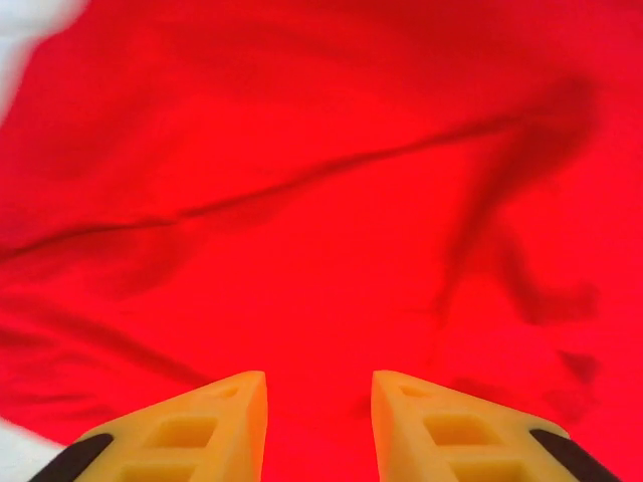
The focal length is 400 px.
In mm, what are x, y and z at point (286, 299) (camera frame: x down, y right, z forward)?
(25, -12, 169)

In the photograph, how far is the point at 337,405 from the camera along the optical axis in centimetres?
19.0

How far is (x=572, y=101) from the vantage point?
14.7 centimetres

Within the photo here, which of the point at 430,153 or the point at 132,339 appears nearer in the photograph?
the point at 430,153

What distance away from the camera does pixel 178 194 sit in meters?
0.156

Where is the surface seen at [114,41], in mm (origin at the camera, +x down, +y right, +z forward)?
(-71, -71, 137)

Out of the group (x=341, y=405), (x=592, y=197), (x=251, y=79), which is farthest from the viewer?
(x=341, y=405)

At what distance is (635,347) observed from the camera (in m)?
0.188

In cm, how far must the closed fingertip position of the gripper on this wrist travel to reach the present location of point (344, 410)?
11.0

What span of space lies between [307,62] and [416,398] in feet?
0.379

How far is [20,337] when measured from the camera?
17.6cm

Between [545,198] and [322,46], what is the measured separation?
4.13 inches

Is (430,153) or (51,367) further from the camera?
(51,367)

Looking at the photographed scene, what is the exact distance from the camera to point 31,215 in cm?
15.9

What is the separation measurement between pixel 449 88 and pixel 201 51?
0.294ft

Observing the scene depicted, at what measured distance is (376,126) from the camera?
14.6 cm

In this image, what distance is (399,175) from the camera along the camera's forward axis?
15.2cm

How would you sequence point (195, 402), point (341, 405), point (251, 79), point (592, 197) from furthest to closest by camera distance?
1. point (341, 405)
2. point (592, 197)
3. point (251, 79)
4. point (195, 402)

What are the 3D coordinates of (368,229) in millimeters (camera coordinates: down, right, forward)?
(-5, 21, 159)

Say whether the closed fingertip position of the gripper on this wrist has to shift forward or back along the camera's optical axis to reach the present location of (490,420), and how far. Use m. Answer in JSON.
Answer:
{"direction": "back", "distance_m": 0.027}

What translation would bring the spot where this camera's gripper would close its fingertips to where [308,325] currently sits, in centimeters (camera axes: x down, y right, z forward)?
(0.2, -0.4, 8.1)

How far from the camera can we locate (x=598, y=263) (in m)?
0.171

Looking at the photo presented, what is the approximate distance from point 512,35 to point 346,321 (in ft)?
0.415

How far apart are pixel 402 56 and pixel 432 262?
8.2 cm

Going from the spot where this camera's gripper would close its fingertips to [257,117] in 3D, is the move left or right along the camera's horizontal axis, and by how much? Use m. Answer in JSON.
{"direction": "left", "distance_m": 0.022}
